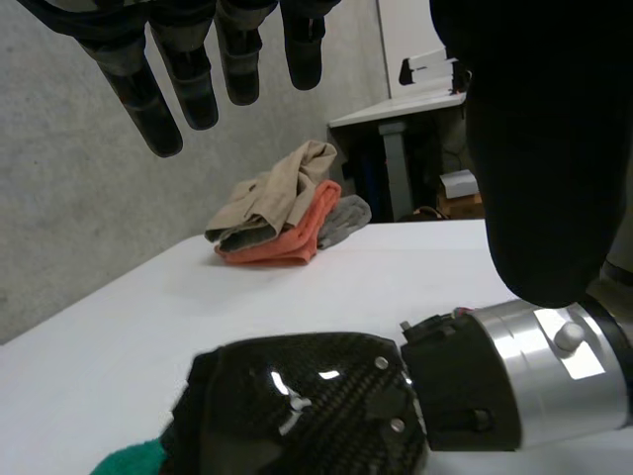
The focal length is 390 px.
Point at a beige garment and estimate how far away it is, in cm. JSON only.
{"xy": [271, 202], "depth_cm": 60.6}
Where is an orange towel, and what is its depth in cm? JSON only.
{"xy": [293, 247], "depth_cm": 63.2}
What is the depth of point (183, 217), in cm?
99.4
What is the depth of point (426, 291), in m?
0.504
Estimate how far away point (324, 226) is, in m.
0.717
